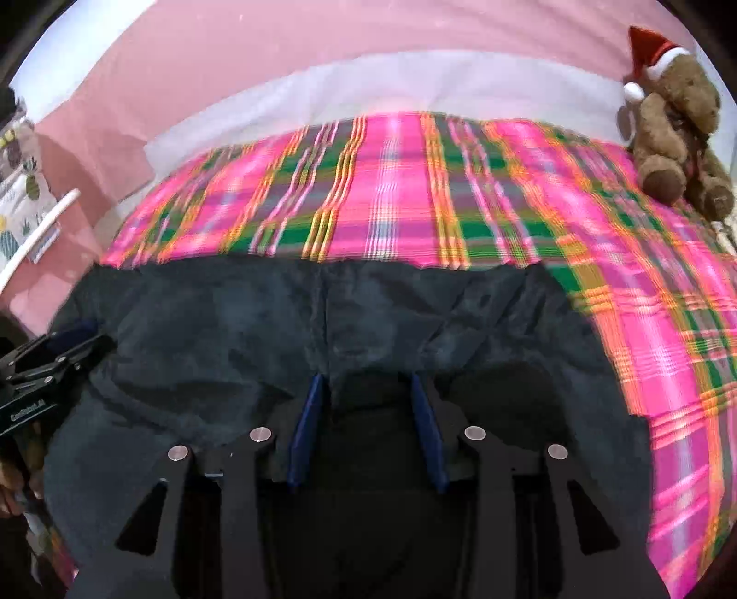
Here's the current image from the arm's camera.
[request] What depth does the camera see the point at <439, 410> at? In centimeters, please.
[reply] 9.0 cm.
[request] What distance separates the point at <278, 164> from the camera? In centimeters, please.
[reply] 45.3 cm.
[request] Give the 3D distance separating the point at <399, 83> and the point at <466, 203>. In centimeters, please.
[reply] 39.6 cm.
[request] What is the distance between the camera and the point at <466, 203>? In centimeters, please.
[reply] 31.3 cm.
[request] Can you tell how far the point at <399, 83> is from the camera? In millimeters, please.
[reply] 468 mm.
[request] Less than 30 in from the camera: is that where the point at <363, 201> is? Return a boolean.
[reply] True
